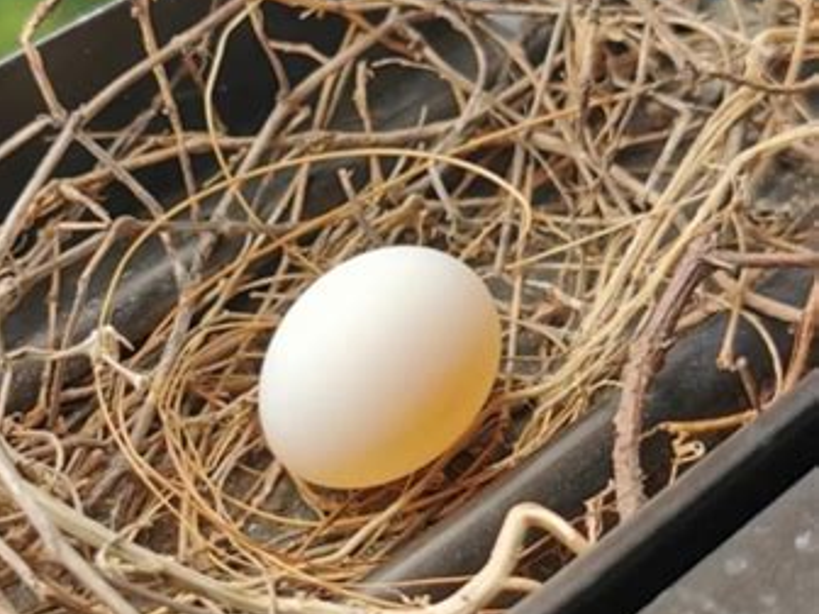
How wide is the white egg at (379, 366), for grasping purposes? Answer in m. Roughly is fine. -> My estimate is 0.02 metres.
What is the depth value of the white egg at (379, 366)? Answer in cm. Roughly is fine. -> Depth: 28 centimetres.
